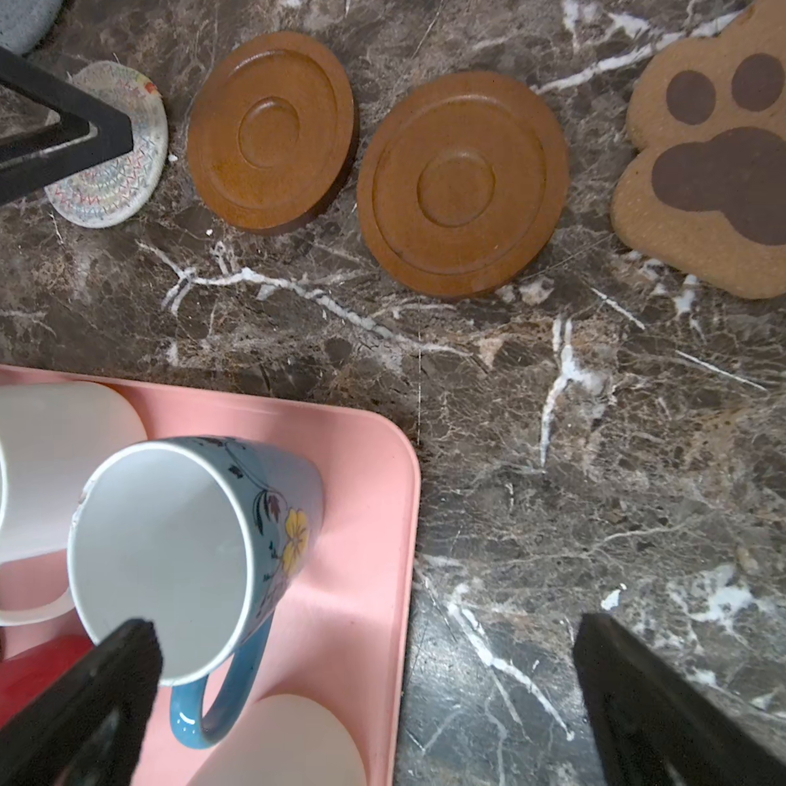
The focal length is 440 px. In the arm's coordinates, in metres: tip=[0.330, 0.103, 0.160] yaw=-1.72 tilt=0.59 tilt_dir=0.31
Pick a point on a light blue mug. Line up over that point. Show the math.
Light blue mug: pixel (200, 517)
Going straight down, the gripper lands at: (441, 505)
Error right in the image ≈ -0.118 m
Error up in the image ≈ -0.004 m
Image right, in the arm's axes = (cos(yaw), sin(yaw)) = (cos(-1.72), sin(-1.72)) = (-0.149, -0.989)
Image up, in the arm's axes = (-sin(yaw), cos(yaw)) = (0.989, -0.149)
Move = error right · image right + error up · image up = -0.118 · (-0.149, -0.989) + (-0.004) · (0.989, -0.149) = (0.014, 0.117) m
Goal = tip + move = (0.330, 0.103) + (0.014, 0.117) = (0.344, 0.220) m
Distance to move = √(0.014² + 0.117²) = 0.118 m
Lined up to begin with (within 0.02 m)? 0.118 ≥ 0.02, so no
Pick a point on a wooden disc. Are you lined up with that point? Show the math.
Wooden disc: pixel (466, 159)
Going straight down, the gripper lands at: (441, 505)
Error right in the image ≈ 0.017 m
Error up in the image ≈ 0.171 m
Image right, in the arm's axes = (cos(yaw), sin(yaw)) = (cos(-1.72), sin(-1.72)) = (-0.149, -0.989)
Image up, in the arm's axes = (-sin(yaw), cos(yaw)) = (0.989, -0.149)
Move = error right · image right + error up · image up = 0.017 · (-0.149, -0.989) + 0.171 · (0.989, -0.149) = (0.167, -0.042) m
Goal = tip + move = (0.330, 0.103) + (0.167, -0.042) = (0.497, 0.061) m
Distance to move = √(0.167² + (-0.042)²) = 0.172 m
Lined up (within 0.02 m)? 0.172 ≥ 0.02, so no
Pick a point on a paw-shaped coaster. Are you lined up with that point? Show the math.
Paw-shaped coaster: pixel (781, 135)
Going straight down, the gripper lands at: (441, 505)
Error right in the image ≈ 0.154 m
Error up in the image ≈ 0.162 m
Image right, in the arm's axes = (cos(yaw), sin(yaw)) = (cos(-1.72), sin(-1.72)) = (-0.149, -0.989)
Image up, in the arm's axes = (-sin(yaw), cos(yaw)) = (0.989, -0.149)
Move = error right · image right + error up · image up = 0.154 · (-0.149, -0.989) + 0.162 · (0.989, -0.149) = (0.137, -0.176) m
Goal = tip + move = (0.330, 0.103) + (0.137, -0.176) = (0.467, -0.073) m
Distance to move = √(0.137² + (-0.176)²) = 0.223 m
Lined up (within 0.02 m)? 0.223 ≥ 0.02, so no
